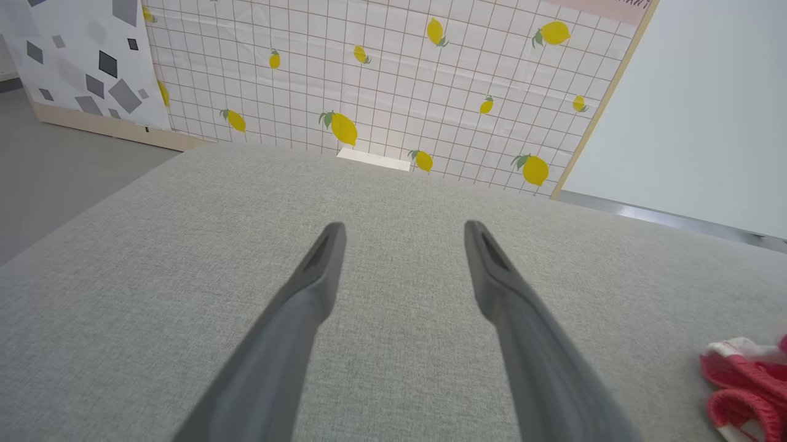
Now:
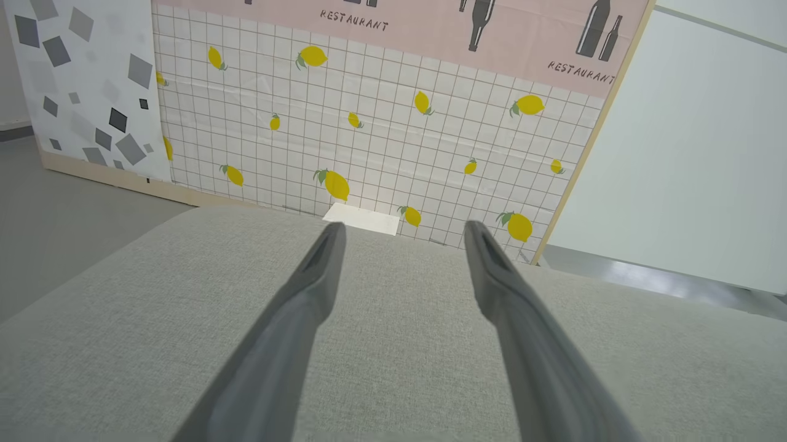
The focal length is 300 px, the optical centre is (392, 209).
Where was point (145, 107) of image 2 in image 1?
[135, 47]
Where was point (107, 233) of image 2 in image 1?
[111, 185]
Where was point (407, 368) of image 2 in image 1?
[444, 295]
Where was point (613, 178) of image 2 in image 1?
[636, 119]
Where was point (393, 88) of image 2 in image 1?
[403, 16]
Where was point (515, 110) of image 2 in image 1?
[538, 40]
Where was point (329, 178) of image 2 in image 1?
[336, 122]
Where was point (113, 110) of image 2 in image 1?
[101, 53]
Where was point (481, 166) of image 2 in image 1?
[497, 105]
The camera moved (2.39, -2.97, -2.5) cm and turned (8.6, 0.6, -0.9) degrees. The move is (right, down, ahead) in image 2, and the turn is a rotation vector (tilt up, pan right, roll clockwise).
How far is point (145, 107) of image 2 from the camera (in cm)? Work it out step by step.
Match in image 1: (135, 47)
Lens distortion: too large to triangulate
Depth ≈ 89.2 cm
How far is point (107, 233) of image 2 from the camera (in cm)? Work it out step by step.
Match in image 1: (111, 185)
Lens distortion: too large to triangulate
Depth ≈ 84.3 cm
